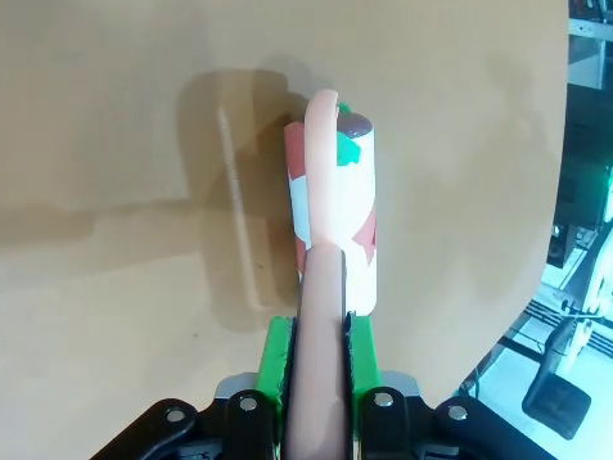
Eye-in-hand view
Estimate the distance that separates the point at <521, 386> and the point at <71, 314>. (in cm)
About 302.2 cm, straight-line.
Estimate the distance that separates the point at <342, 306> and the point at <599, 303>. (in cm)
About 185.2 cm, straight-line.
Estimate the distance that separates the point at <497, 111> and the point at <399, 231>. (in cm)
About 15.6 cm, straight-line.
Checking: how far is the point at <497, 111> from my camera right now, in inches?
It's about 14.6 in away.
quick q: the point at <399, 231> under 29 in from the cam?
Yes
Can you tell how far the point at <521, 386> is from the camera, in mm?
Around 2637 mm.
